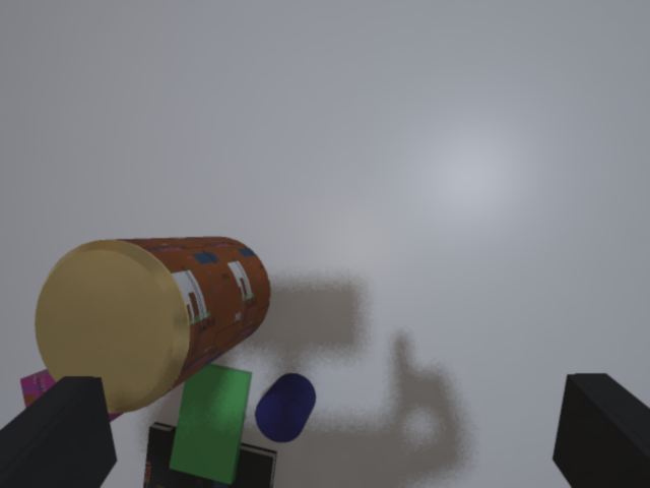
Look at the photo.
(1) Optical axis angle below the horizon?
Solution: 79°
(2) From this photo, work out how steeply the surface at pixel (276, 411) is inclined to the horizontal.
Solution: 0°
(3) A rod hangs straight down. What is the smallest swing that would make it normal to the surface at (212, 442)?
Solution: 8°
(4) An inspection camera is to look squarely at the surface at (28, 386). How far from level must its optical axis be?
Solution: 90°
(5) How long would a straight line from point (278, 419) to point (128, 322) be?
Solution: 113mm
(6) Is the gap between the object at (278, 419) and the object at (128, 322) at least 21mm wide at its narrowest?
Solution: yes
